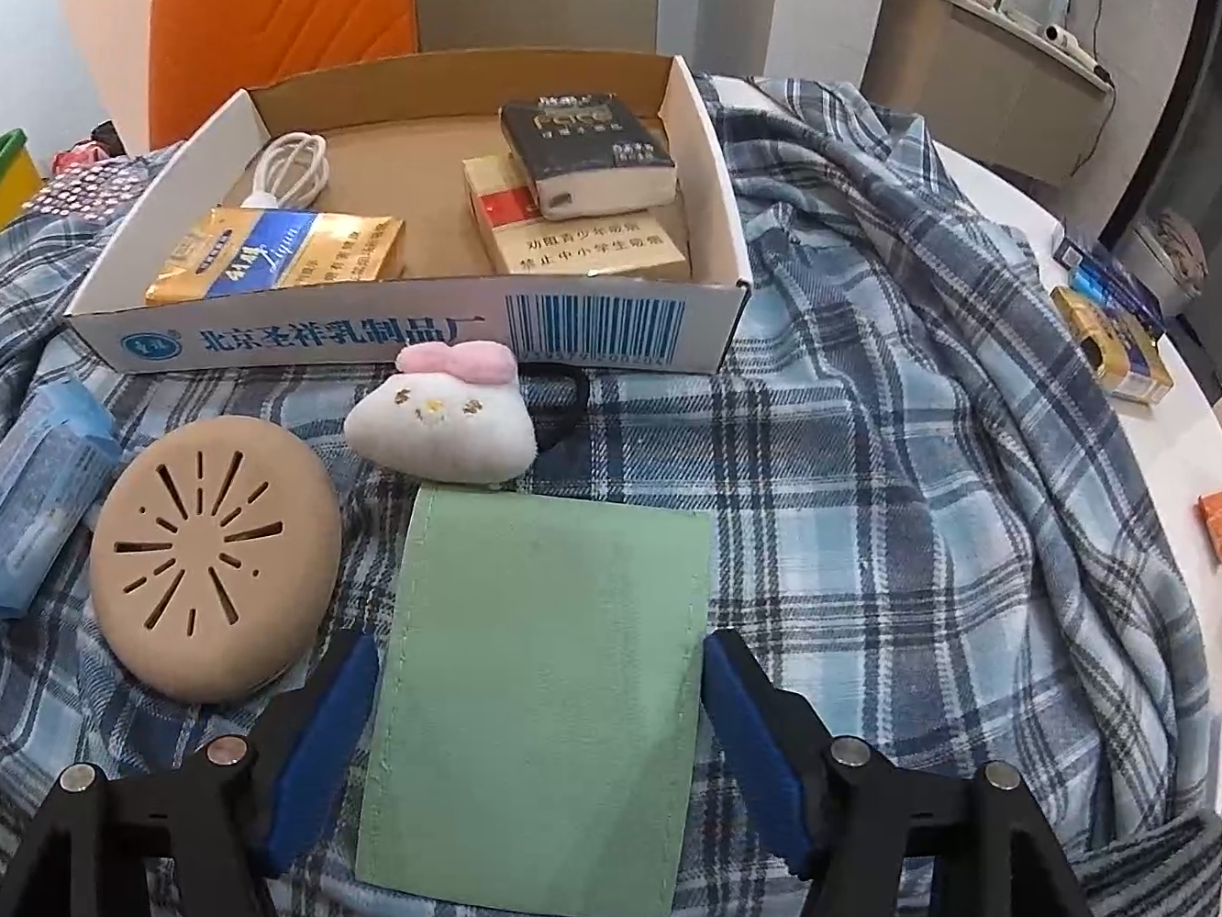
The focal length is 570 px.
Operator: What's the actual width across the plush at x=449, y=419? In centimetres, please.
Robot: 4.4
Operator: Which is at less depth: the plush at x=449, y=419 or the cardboard box at x=403, y=120?
Robot: plush
